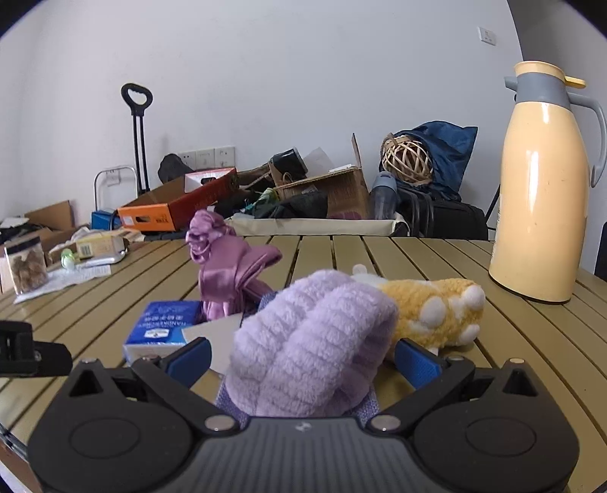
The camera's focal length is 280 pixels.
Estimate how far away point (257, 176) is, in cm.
99.2
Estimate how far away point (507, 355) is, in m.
0.185
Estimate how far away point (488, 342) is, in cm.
20.6
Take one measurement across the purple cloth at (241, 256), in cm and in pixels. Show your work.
True size ≈ 5.5 cm
Edge pixels: (200, 266), (277, 248)
Size in the image = √((277 − 200)² + (266 − 248)²) = 79 px
